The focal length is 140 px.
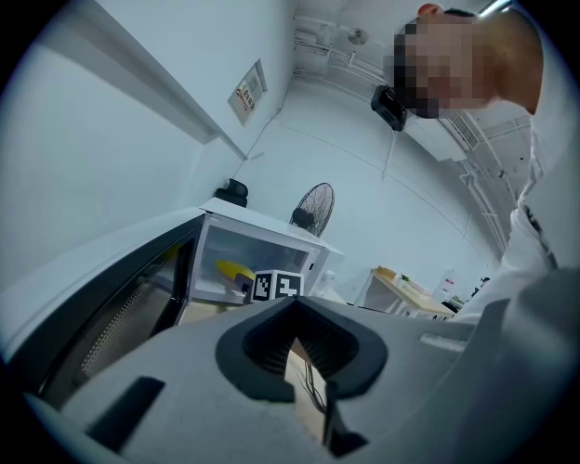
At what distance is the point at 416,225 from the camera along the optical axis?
1.78 meters

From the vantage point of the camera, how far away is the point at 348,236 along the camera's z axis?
5.998ft

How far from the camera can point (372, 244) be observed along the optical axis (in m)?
1.84

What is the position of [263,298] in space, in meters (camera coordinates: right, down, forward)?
(-0.047, 0.119, 0.235)

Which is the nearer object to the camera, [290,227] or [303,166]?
[290,227]

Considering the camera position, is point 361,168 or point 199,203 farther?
point 361,168

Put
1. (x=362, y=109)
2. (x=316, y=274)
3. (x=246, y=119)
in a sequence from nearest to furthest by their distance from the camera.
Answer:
(x=316, y=274) → (x=246, y=119) → (x=362, y=109)

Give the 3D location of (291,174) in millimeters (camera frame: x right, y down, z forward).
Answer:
(17, -746, 1719)

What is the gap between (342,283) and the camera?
76.82 inches

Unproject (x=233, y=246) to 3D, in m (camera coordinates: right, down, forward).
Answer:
(-0.243, 0.063, 0.582)

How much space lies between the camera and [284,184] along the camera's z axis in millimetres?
1737

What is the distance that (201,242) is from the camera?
10.93 inches

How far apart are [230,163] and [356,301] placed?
2.59 meters

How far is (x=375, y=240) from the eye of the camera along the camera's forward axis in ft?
6.01

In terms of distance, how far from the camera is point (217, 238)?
0.55 m

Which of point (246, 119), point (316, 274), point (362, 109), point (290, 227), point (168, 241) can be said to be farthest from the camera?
point (362, 109)

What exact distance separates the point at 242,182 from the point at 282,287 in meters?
1.77

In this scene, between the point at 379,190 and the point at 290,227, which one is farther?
the point at 379,190

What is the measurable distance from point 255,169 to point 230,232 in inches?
55.97

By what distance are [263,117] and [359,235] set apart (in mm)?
1979

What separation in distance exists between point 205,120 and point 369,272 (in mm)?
2595

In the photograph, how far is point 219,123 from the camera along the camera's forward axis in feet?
2.83

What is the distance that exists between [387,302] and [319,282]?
2.42 m
